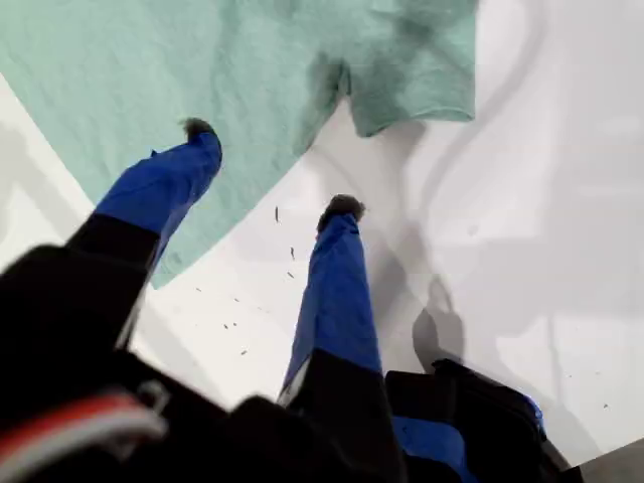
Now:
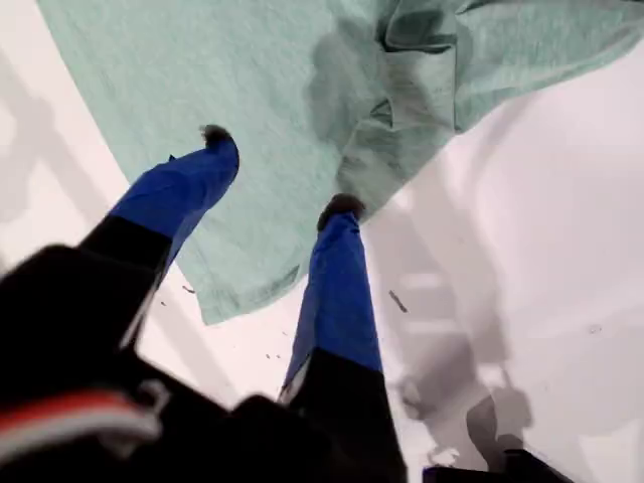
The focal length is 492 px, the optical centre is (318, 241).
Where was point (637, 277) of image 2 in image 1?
[503, 161]
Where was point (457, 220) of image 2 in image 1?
[357, 147]
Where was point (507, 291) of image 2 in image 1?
[409, 202]
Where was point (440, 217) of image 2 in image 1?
[343, 149]
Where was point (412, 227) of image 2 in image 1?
[323, 164]
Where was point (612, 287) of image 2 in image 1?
[487, 175]
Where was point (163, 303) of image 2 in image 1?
hidden
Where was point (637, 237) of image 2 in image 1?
[494, 126]
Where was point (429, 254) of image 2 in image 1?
[342, 185]
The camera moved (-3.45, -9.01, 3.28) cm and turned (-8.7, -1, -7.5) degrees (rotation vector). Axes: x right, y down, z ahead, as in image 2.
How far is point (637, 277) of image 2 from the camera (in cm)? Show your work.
Same point in image 1: (503, 161)
Lens distortion: small
Without the rotation = (503, 161) rotated by (8.7, 1, 7.5) degrees = (534, 108)
Parallax in y = 108 − 277 = -169 px
Pixels from centre = 108 − 241 = -133 px
Depth = (focal length × move down − pixels from centre × move ahead) ÷ parallax = (492 × (-9.01) − (-133) × 3.28) ÷ (-169) = (-4432.92 − (-436.24)) ÷ (-169) = -3996.68 ÷ (-169) = 23.6 cm
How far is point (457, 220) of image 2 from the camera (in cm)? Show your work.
Same point in image 1: (357, 147)
Lens distortion: small
Without the rotation = (357, 147) rotated by (8.7, 1, 7.5) degrees = (385, 73)
Parallax in y = 73 − 220 = -147 px
Pixels from centre = 73 − 241 = -168 px
Depth = (focal length × move down − pixels from centre × move ahead) ÷ parallax = (492 × (-9.01) − (-168) × 3.28) ÷ (-147) = (-4432.92 − (-551.04)) ÷ (-147) = -3881.88 ÷ (-147) = 26.4 cm
